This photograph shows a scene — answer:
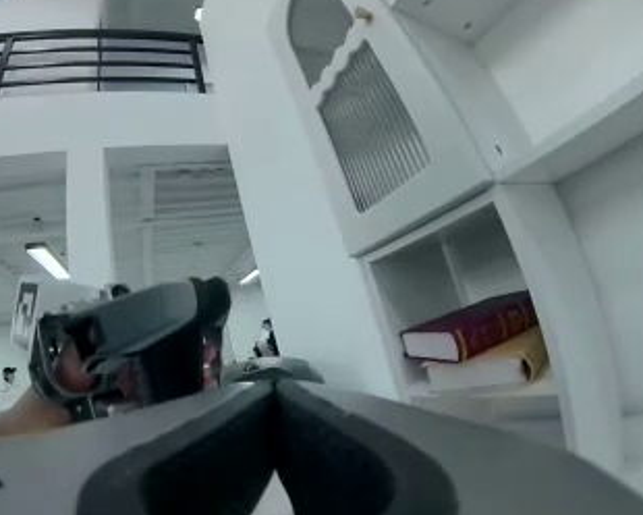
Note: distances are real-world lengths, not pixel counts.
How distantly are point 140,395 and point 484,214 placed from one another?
0.475 m

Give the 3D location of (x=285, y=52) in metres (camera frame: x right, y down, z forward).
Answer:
(-0.074, -0.473, 0.636)

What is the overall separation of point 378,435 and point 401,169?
431 mm

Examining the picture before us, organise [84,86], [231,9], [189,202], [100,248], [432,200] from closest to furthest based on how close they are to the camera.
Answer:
[432,200]
[100,248]
[231,9]
[84,86]
[189,202]

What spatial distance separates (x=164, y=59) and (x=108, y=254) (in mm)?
1858

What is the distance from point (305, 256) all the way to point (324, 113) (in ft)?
2.420

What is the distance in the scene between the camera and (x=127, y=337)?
0.532 ft

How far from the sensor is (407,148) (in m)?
0.437

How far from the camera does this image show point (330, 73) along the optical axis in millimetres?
530

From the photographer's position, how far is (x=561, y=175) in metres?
0.435

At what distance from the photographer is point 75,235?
1.261 m

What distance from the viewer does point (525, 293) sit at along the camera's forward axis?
488mm

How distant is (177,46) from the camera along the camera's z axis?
2199mm

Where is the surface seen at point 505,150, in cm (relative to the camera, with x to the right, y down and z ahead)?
(25.8, -14.2, 39.7)

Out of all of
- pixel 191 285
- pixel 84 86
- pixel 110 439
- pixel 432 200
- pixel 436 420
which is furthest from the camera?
pixel 84 86

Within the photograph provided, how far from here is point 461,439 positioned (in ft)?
0.238

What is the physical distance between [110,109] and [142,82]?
22.42 inches

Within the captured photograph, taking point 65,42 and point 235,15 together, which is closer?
point 235,15

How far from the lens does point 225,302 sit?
0.179 meters

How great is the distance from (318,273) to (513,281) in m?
0.737

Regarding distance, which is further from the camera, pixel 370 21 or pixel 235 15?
pixel 235 15

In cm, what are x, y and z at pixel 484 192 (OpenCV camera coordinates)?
(20.2, -7.7, 36.6)

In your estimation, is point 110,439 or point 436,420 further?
point 436,420
